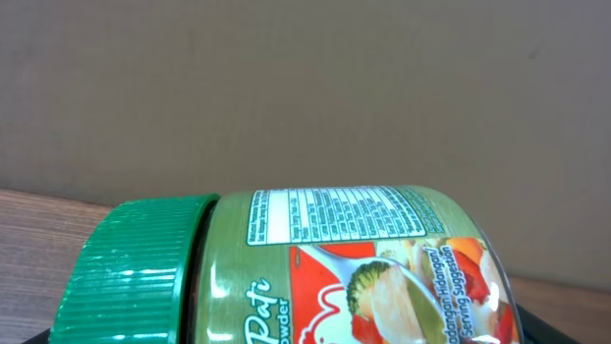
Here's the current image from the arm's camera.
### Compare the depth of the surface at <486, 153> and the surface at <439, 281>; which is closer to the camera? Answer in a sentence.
Depth-wise, of the surface at <486, 153> and the surface at <439, 281>, the nearer is the surface at <439, 281>.

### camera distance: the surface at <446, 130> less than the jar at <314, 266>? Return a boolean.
False

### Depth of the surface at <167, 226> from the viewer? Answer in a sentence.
The camera is separated from the surface at <167, 226> by 7.2 centimeters.

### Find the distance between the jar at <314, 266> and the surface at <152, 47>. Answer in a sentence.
Taking depth into account, the jar at <314, 266> and the surface at <152, 47> are 20.2 centimeters apart.

